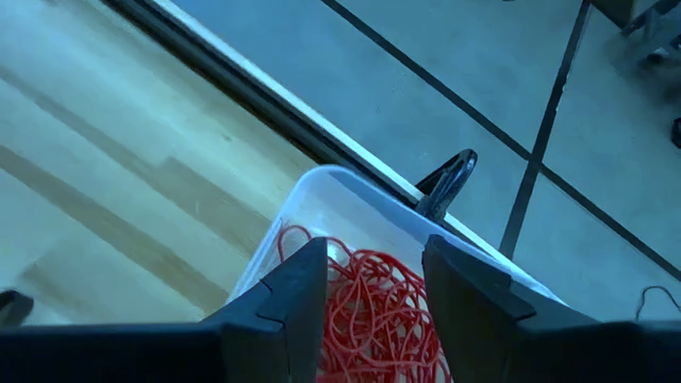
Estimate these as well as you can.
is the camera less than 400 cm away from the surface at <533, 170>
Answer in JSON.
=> {"answer": true}
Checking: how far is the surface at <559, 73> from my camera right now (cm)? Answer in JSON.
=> {"answer_cm": 220}
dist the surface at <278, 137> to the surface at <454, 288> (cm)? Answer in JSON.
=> {"answer_cm": 23}
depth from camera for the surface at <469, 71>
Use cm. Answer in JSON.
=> {"answer_cm": 186}
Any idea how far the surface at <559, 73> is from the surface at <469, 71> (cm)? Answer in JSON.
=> {"answer_cm": 78}
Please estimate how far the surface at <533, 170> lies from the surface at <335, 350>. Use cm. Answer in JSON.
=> {"answer_cm": 180}
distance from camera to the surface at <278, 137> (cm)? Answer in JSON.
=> {"answer_cm": 29}
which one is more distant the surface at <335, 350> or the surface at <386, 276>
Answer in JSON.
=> {"answer": "surface at <386, 276>"}
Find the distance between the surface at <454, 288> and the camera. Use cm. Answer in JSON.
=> {"answer_cm": 8}
